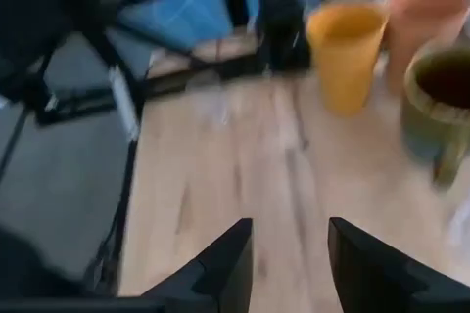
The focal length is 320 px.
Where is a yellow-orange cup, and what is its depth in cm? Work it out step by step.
Pixel: (344, 24)
Edges: (312, 48), (374, 63)
Size in pixels = √((374 − 312)² + (63 − 48)²) = 64 px
True size ≈ 7.4 cm
Depth = focal length × true size / size in pixels = 320 × 7.4 / 64 = 37.0 cm
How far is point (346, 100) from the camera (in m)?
0.416
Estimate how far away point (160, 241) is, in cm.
57.0
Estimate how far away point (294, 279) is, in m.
0.488
